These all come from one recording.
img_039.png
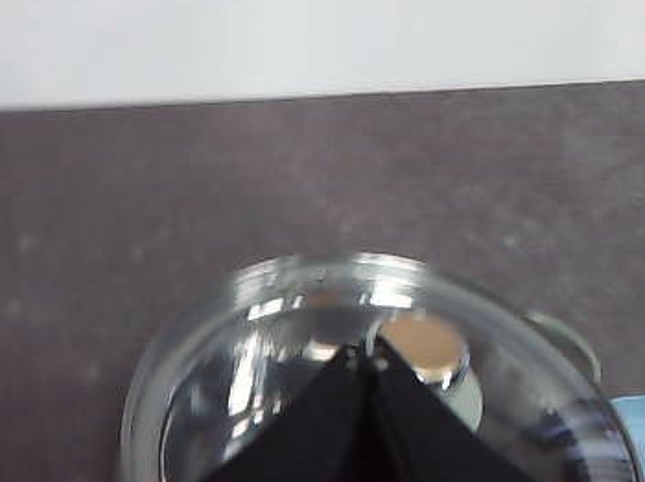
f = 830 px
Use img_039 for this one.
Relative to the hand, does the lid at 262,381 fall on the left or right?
Left

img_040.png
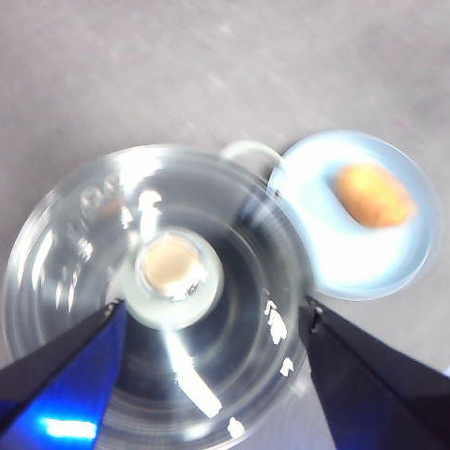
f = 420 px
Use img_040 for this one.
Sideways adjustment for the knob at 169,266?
Left 0.029 m

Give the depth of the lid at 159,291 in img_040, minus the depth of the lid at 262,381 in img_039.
-0.170 m

